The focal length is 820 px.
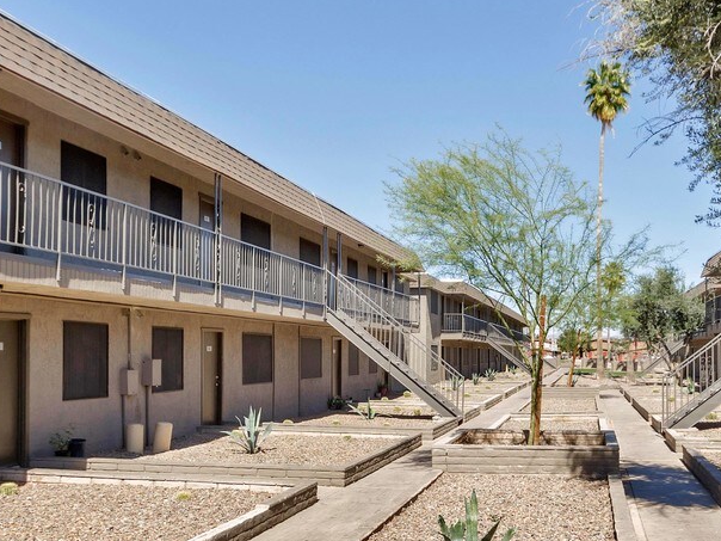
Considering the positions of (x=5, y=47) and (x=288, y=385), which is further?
(x=288, y=385)

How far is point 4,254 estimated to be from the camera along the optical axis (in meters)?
10.5

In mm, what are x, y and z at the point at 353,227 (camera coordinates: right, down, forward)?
(-176, -1394, 26519)

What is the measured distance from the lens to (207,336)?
19.3 metres

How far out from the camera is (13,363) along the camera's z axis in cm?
1342

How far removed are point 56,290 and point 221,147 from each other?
6.47m

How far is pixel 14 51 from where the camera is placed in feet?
36.3

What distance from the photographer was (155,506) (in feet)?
34.1

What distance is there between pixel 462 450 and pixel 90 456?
634 cm

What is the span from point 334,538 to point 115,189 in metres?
8.74

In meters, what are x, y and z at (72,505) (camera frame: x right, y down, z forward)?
(-3.48, 2.85, 10.53)

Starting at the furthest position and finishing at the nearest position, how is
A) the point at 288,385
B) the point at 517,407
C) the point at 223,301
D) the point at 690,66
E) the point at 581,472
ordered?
the point at 517,407 > the point at 288,385 > the point at 223,301 > the point at 581,472 > the point at 690,66

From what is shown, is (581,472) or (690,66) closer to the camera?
(690,66)

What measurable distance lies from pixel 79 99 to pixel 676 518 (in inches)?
397

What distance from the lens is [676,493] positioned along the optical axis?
11.7 m

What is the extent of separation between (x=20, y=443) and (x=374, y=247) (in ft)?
51.1

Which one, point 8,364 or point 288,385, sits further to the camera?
point 288,385

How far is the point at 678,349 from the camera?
4463cm

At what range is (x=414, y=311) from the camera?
33.9m

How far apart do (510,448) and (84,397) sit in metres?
7.39

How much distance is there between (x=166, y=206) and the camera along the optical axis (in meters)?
17.4

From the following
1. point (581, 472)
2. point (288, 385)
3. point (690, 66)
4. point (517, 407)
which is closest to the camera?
point (690, 66)

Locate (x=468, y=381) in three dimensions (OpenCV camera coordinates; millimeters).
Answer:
(5351, 5447, 40200)
